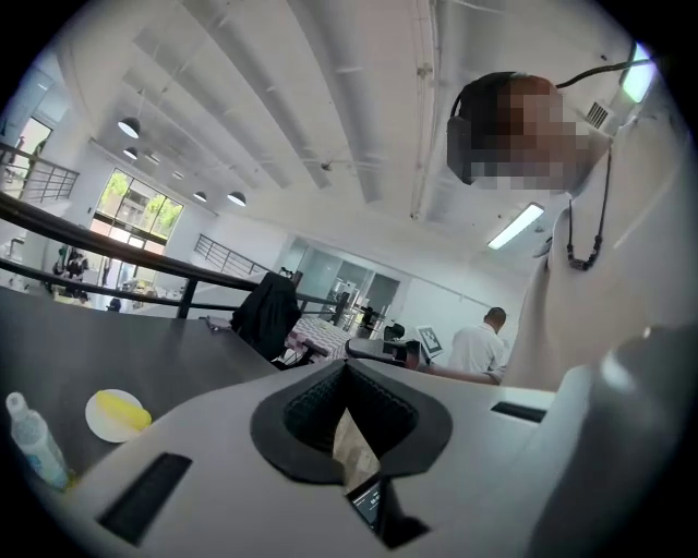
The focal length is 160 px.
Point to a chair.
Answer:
[265,315]

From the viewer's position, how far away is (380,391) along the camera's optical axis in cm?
7.7

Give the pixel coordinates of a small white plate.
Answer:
(100, 423)

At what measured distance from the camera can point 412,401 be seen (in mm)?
62

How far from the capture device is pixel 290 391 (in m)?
0.068

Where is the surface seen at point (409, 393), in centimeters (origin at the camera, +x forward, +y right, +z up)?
(6.8, 2.9, -5.5)

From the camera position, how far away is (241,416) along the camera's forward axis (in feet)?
0.154

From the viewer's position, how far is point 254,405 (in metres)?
0.055

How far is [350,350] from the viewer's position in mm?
290

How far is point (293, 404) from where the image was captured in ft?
0.200

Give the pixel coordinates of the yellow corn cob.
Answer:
(122, 411)

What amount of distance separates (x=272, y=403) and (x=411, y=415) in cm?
6.1

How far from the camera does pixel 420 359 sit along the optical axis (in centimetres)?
28.6

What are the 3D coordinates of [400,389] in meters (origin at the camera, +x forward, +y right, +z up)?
(0.071, 0.025, -0.055)
